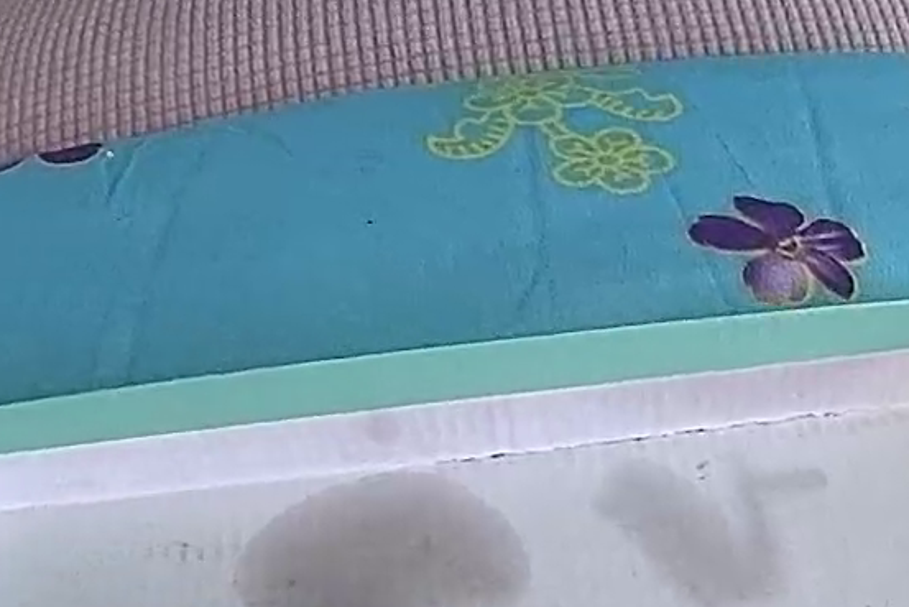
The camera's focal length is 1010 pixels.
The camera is 18.4 centimeters above the work surface.
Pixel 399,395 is 2.2 centimeters above the work surface.
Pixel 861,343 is 2.2 centimeters above the work surface.
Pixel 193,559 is 0.0 centimeters above the work surface.
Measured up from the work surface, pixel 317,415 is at 1.9 centimeters.
